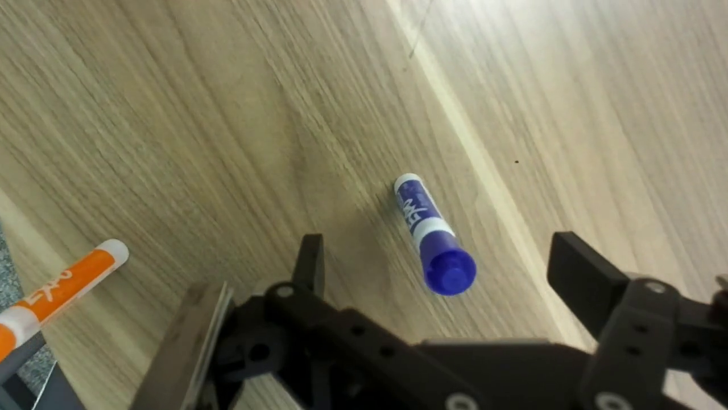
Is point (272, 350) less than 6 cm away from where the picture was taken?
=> no
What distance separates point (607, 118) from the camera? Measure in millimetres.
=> I'd estimate 247 mm.
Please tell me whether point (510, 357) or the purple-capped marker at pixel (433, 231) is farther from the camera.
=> The purple-capped marker at pixel (433, 231), I'd say.
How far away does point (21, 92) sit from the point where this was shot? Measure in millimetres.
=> Estimated at 243 mm.
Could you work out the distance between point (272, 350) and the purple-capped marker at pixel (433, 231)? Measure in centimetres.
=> The distance is about 8.8 cm.
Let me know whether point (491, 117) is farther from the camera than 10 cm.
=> yes
